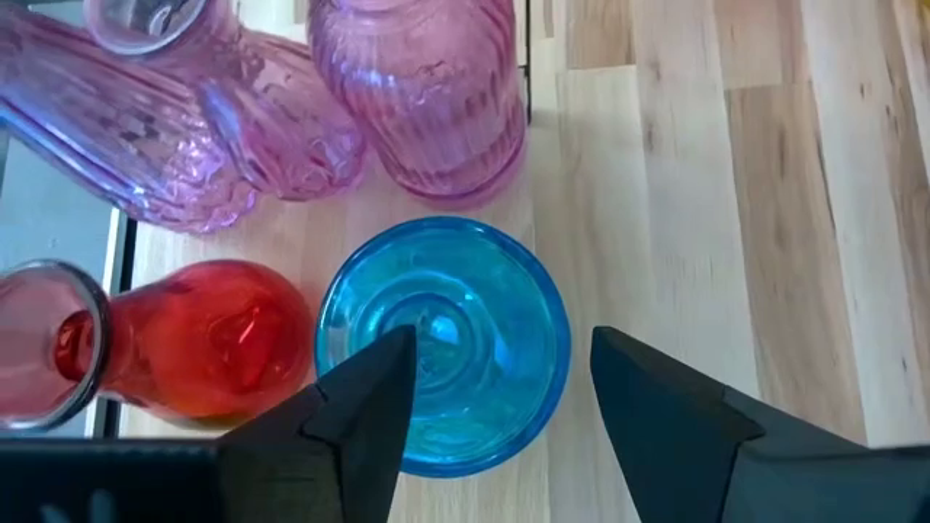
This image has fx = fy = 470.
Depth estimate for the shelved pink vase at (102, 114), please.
Around 15.0 centimetres

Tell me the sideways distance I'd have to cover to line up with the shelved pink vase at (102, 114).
12.8 centimetres left

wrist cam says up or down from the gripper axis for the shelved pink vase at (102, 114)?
Up

